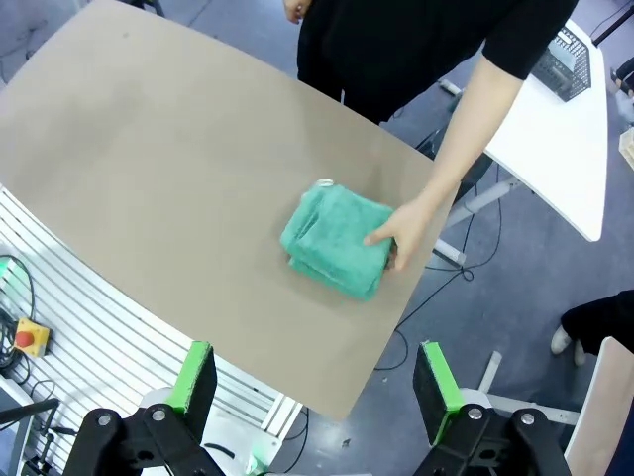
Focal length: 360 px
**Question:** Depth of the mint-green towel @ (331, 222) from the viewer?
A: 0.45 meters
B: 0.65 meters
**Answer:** B

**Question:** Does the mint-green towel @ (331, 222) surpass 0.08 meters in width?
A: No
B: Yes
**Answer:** B

